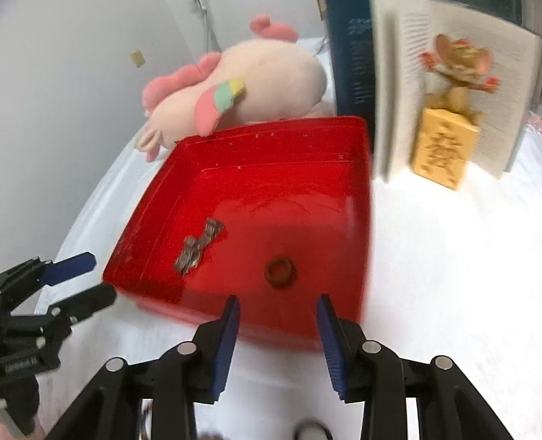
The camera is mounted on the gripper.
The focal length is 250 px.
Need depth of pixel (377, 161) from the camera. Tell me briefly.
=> 0.251 m, roughly.
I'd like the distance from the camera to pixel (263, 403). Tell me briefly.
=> Roughly 0.164 m.
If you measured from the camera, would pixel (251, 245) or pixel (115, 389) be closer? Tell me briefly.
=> Pixel (115, 389), it seems.
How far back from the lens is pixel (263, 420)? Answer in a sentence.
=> The camera is 0.154 m from pixel (263, 420).
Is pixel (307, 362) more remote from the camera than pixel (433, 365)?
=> yes
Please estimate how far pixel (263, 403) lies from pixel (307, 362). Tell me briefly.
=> roughly 0.052 m
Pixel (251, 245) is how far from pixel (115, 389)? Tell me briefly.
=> About 0.220 m.
